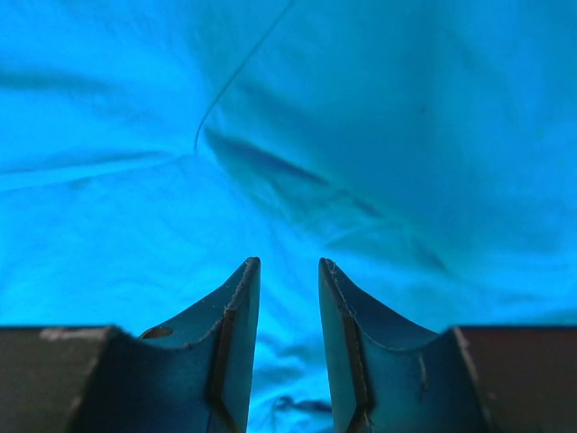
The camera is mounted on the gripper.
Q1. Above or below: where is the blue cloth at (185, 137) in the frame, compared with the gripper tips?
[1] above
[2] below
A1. [1]

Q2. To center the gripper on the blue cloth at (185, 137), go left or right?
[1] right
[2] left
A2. [2]

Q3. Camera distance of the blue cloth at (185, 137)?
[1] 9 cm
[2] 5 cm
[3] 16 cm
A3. [3]

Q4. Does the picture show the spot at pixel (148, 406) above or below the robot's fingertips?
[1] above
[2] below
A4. [2]

